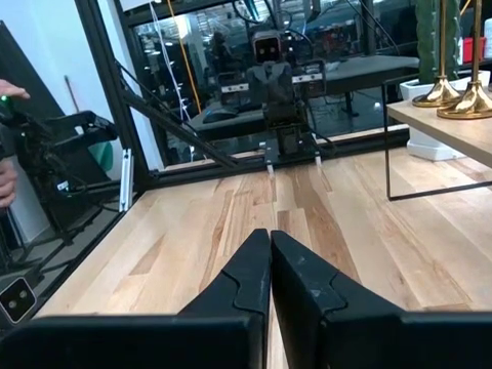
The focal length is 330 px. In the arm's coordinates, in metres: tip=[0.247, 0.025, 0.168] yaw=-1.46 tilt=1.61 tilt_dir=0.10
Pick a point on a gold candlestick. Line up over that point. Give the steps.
Gold candlestick: pixel (476, 107)
Going straight down, the gripper lands: below the image
Offset right in the image ≈ 0.228 m
Offset up in the image ≈ 0.249 m
Image right, in the arm's axes = (cos(yaw), sin(yaw)) = (cos(-1.46), sin(-1.46)) = (0.111, -0.994)
Image up, in the arm's axes = (-sin(yaw), cos(yaw)) = (0.994, 0.111)
Move = offset right * image right + offset up * image up = 0.228 * (0.111, -0.994) + 0.249 * (0.994, 0.111) = (0.273, -0.199) m
Goal = tip + move = (0.247, 0.025) + (0.273, -0.199) = (0.520, -0.174) m
Distance to move = sqrt(0.273^2 + (-0.199)^2) = 0.338 m
Lined up before moving (within 0.02 m)? 0.338 >= 0.02, so no
